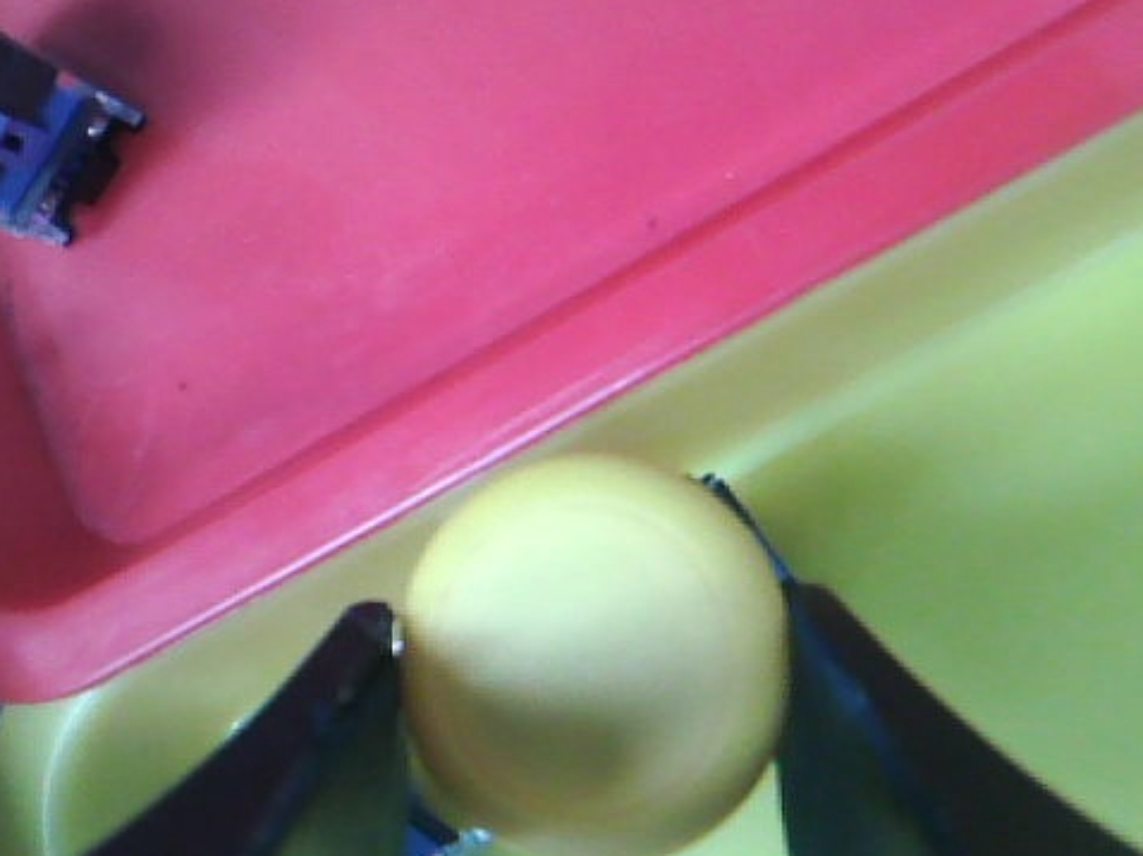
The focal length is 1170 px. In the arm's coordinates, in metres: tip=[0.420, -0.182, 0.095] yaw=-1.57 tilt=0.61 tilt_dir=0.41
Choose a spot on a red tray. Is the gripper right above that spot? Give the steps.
Red tray: pixel (522, 104)
Going straight down, the gripper lands at: (611, 687)
Gap right in the image ≈ -0.032 m
Gap up in the image ≈ 0.095 m
Image right, in the arm's axes = (cos(yaw), sin(yaw)) = (cos(-1.57), sin(-1.57)) = (0.001, -1.000)
Image up, in the arm's axes = (-sin(yaw), cos(yaw)) = (1.000, 0.001)
Move = gap right × image right + gap up × image up = -0.032 × (0.001, -1.000) + 0.095 × (1.000, 0.001) = (0.095, 0.032) m
Target = tip + move = (0.420, -0.182) + (0.095, 0.032) = (0.515, -0.150) m
Distance to move = √(0.095² + 0.032²) = 0.100 m
Lined up (within 0.02 m)? 0.100 ≥ 0.02, so no
